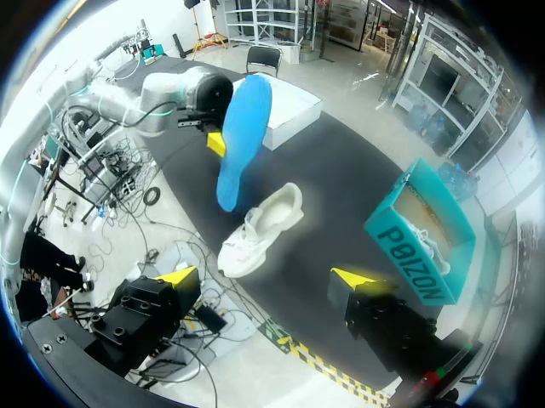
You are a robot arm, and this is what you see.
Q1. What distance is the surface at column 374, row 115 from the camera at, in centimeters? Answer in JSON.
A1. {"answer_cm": 186.0}

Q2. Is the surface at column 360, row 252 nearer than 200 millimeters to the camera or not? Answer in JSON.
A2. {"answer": false}

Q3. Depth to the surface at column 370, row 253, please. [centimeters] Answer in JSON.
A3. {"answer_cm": 46.0}

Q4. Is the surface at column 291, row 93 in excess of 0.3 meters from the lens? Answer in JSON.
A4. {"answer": true}

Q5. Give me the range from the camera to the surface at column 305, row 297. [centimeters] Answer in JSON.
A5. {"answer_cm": 42.5}

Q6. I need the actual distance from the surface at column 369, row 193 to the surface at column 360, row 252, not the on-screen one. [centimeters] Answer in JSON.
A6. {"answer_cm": 20.5}

